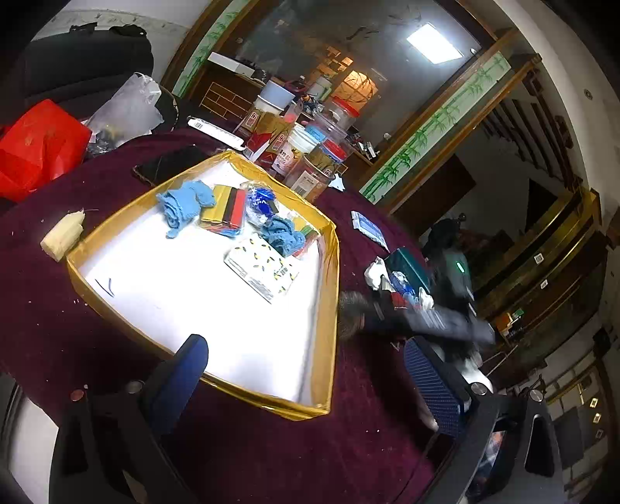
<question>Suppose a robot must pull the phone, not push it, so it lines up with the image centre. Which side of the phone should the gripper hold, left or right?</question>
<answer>Right.</answer>
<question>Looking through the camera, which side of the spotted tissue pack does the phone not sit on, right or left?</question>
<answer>Right.</answer>
